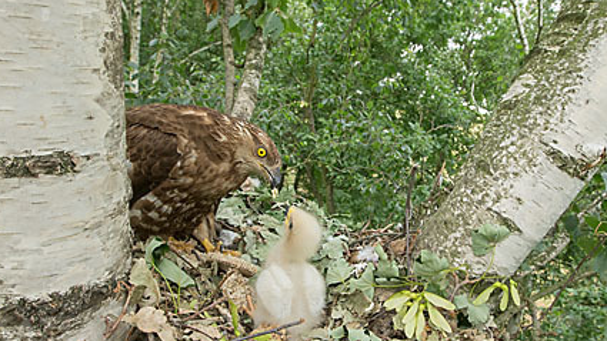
Question: the white downy chick or the adult bird of prey nearer to camera
Answer in a sentence.
Answer: Looking at the white downy chick and the adult bird of prey, what sits nearer the lens is the white downy chick.

